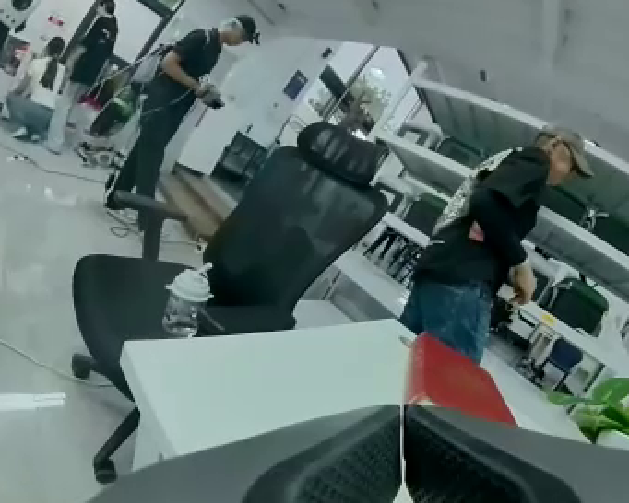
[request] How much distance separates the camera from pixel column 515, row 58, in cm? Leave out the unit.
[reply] 175.3
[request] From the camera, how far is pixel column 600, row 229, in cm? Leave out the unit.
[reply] 91.1
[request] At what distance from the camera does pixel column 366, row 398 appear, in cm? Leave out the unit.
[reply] 32.3
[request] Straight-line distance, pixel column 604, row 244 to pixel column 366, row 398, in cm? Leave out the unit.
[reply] 133.7
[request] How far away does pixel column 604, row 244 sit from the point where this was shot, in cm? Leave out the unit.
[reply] 82.1
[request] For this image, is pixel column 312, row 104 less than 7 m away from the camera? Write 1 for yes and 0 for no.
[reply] 1
